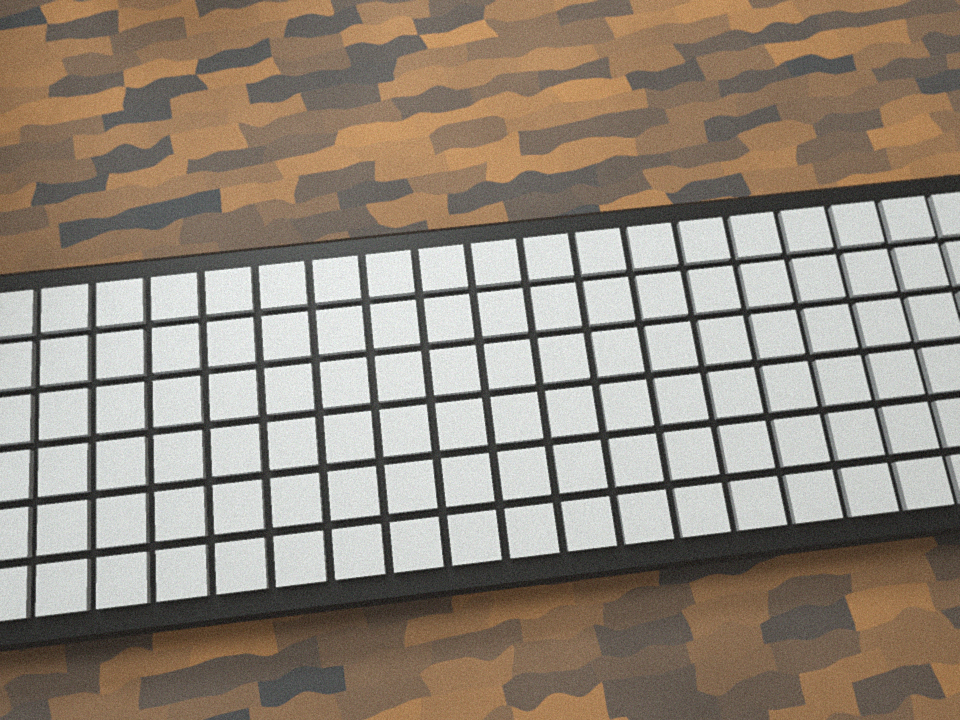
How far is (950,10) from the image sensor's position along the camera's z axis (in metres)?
0.35

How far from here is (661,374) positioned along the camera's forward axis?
0.966 ft

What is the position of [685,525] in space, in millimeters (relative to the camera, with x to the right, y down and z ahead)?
(68, 55, 278)

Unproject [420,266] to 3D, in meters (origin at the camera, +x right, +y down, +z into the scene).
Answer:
(-0.021, -0.033, 0.301)

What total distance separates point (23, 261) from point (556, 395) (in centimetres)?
20.6

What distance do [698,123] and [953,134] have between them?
0.10 metres

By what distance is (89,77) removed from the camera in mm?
338

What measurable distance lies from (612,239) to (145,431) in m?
0.18

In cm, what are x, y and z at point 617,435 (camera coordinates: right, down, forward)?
(4.7, 2.6, 28.8)

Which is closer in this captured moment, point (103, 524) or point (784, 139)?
point (103, 524)

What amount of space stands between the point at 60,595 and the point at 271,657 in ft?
0.23

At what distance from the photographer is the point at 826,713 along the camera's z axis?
0.28 m

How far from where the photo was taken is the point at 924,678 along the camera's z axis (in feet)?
0.93

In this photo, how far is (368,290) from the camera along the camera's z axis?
30.1cm

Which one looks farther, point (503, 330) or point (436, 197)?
point (436, 197)

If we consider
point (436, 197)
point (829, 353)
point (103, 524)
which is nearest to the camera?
point (103, 524)

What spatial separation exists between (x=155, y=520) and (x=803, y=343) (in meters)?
0.23

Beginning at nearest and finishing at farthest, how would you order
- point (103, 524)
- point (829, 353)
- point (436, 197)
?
point (103, 524)
point (829, 353)
point (436, 197)

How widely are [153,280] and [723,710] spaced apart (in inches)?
9.60

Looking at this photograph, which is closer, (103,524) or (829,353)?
(103,524)

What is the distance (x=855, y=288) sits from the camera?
0.987 feet

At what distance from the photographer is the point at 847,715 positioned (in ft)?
0.92

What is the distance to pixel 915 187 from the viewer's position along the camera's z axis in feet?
1.03
